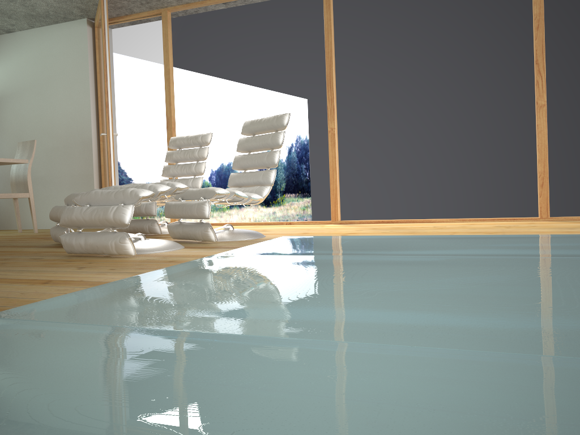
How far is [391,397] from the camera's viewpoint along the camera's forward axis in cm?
81

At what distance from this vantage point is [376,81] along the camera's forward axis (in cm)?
485

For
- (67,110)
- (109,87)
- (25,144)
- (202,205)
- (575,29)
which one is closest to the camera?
(202,205)

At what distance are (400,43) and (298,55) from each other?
1019 millimetres

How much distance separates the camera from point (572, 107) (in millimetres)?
4284

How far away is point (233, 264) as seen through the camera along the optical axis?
2.42 metres

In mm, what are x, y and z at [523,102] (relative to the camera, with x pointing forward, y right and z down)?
(4414, 2049, -876)

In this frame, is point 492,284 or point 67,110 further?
point 67,110

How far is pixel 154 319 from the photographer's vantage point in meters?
1.38

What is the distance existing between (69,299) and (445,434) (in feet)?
4.59

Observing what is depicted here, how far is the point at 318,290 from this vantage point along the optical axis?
5.58 ft

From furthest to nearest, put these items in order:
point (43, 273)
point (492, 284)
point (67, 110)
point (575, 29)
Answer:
1. point (67, 110)
2. point (575, 29)
3. point (43, 273)
4. point (492, 284)

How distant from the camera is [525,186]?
4.43 meters

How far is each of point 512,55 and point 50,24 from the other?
5.13 m

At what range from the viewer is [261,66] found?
5.26 meters

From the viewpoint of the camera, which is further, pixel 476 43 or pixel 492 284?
pixel 476 43

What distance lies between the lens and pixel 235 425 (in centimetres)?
73

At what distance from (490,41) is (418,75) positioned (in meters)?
0.67

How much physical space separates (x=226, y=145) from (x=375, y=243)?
275 cm

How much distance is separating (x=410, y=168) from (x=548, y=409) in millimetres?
4146

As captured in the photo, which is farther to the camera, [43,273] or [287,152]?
[287,152]

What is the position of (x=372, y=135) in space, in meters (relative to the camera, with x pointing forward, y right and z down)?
(4.88, 0.81, -0.65)

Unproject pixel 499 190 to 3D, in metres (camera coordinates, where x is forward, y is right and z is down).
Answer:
(4.51, 1.88, -0.11)
